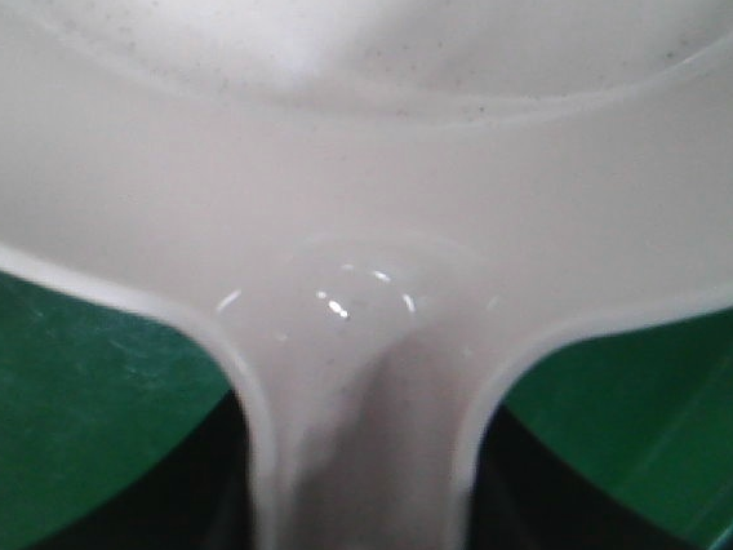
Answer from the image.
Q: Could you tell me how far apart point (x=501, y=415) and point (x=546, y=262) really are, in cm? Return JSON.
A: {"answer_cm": 3.1}
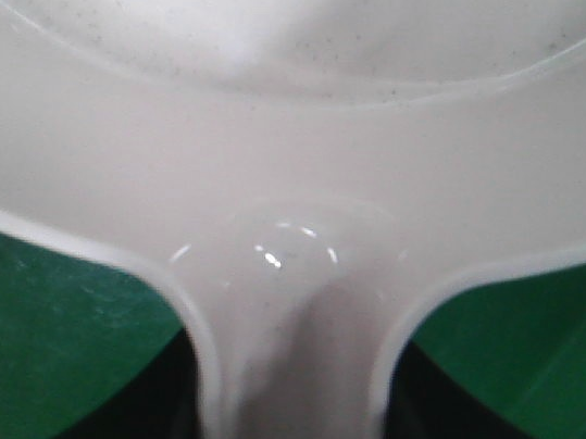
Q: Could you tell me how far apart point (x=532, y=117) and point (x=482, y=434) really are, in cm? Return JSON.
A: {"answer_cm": 7.9}
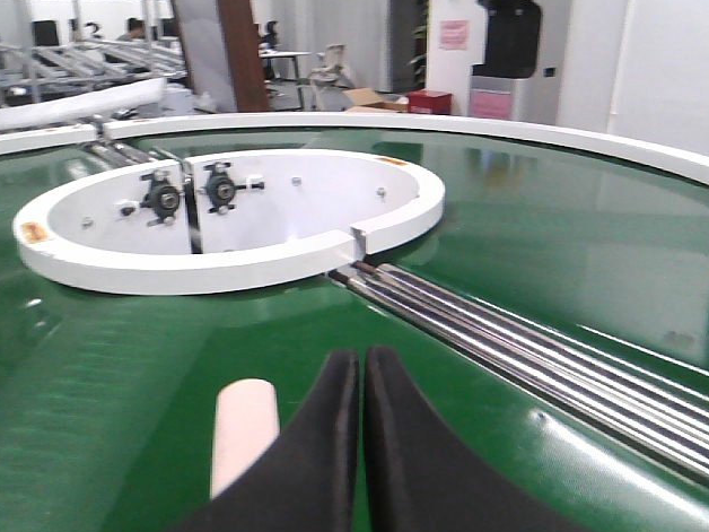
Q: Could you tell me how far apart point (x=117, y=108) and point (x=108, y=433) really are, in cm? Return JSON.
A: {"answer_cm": 168.3}
